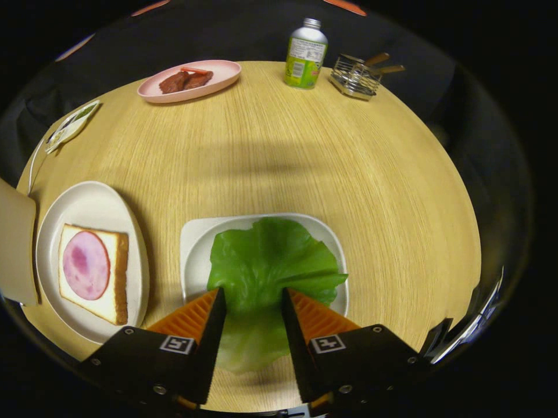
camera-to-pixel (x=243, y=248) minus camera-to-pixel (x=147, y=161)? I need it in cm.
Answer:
-3.5 cm.
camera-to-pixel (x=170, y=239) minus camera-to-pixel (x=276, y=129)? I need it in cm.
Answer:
-6.7 cm.
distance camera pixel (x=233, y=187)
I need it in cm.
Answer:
18.8 cm.
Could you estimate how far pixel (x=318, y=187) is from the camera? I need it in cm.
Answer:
19.9 cm.
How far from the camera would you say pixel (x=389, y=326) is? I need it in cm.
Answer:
15.6 cm.
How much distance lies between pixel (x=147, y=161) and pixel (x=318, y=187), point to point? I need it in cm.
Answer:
20.7 cm.
